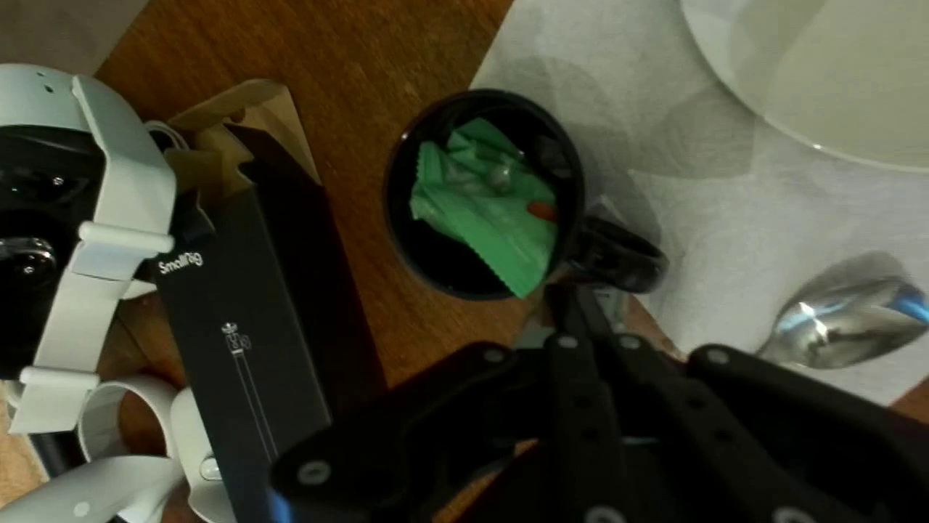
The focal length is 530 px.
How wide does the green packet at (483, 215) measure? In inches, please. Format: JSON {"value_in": 2.8}
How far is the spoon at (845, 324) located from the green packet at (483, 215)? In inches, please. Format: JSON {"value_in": 6.7}
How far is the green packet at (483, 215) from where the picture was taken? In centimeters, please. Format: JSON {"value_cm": 21.4}
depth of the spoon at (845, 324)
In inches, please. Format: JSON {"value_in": 9.4}
